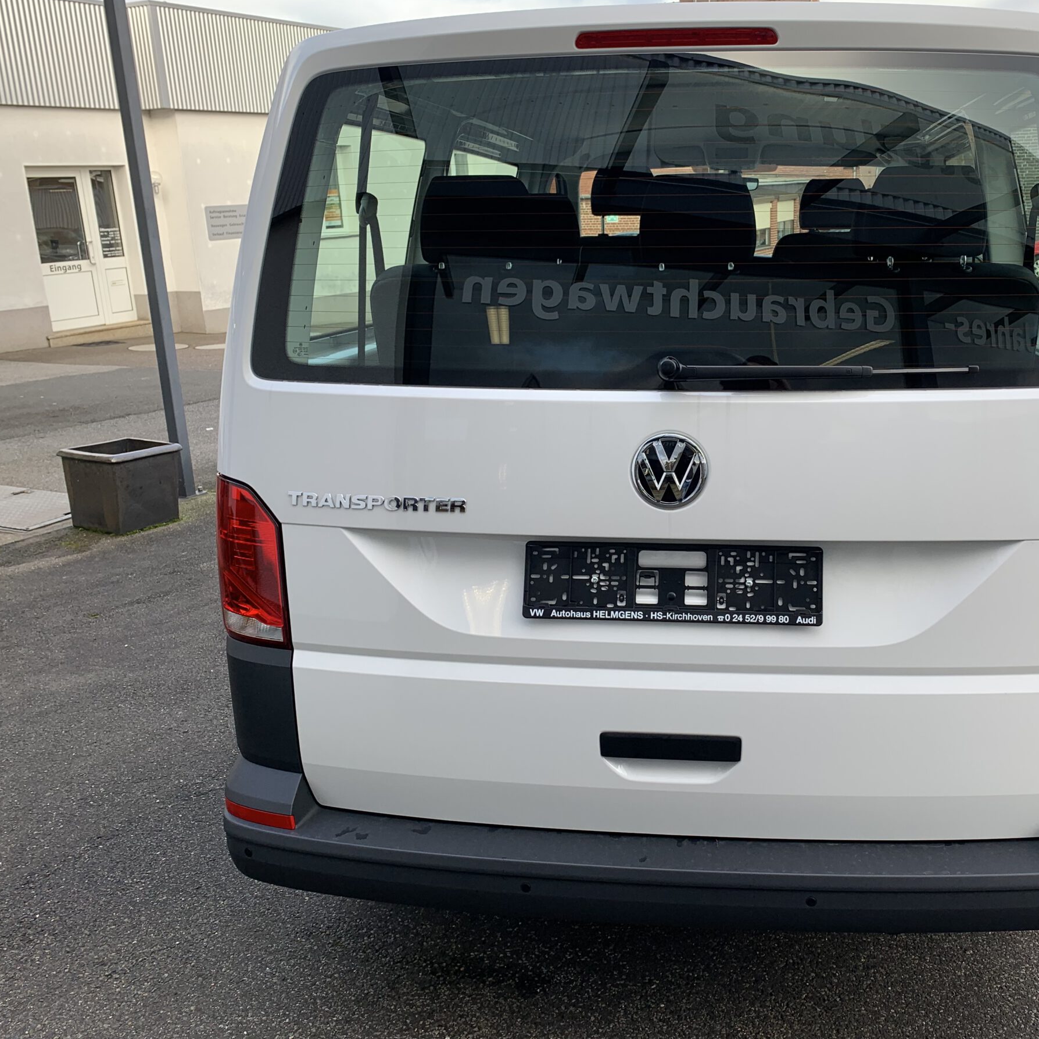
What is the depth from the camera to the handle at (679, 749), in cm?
200.1
